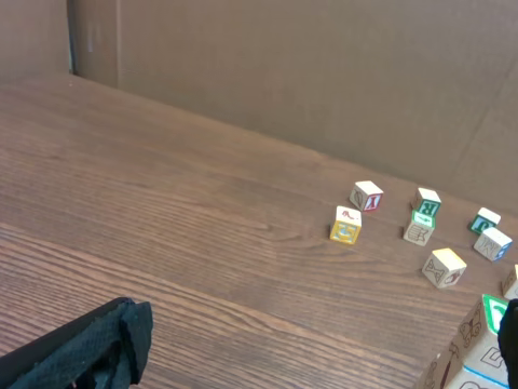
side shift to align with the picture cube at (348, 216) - 4 centimetres right
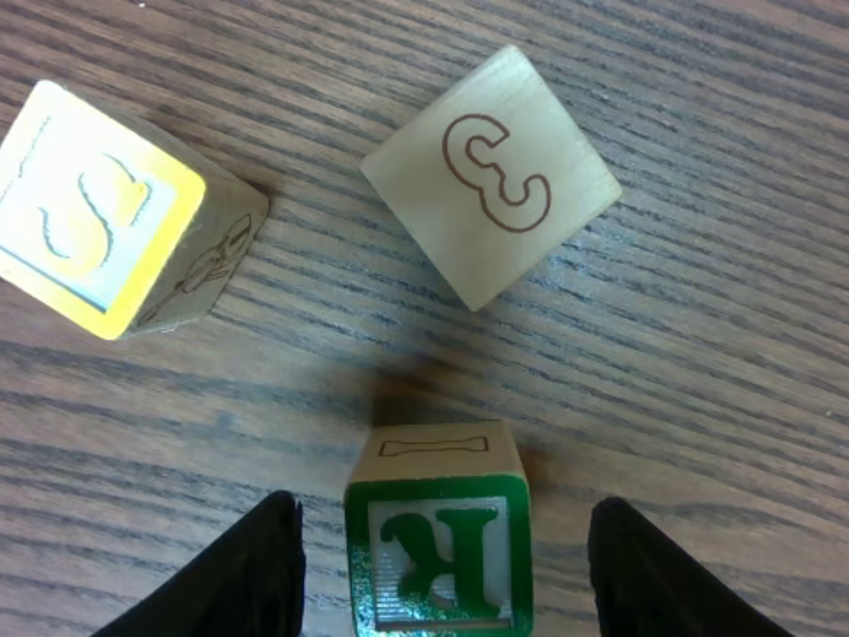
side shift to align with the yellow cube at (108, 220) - 5 centimetres left
